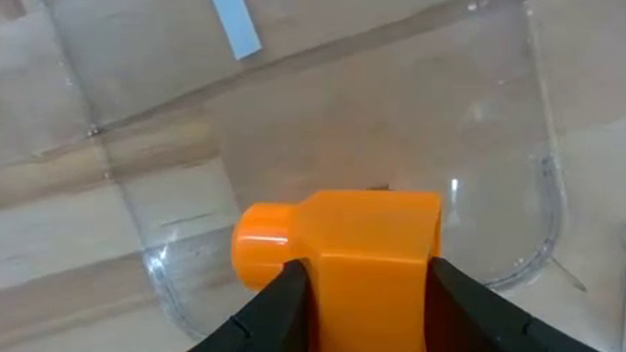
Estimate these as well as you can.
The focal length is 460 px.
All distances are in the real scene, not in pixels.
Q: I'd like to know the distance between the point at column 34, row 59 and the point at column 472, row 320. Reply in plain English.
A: Between the point at column 34, row 59 and the point at column 472, row 320, the distance is 0.162 metres.
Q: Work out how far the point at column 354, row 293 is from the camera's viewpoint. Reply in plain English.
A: The camera is separated from the point at column 354, row 293 by 0.088 metres.
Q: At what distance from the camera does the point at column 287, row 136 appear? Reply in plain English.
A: In camera coordinates, the point at column 287, row 136 has a depth of 0.155 metres.
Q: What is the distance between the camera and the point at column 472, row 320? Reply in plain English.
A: From where the picture was taken, the point at column 472, row 320 is about 0.073 metres away.
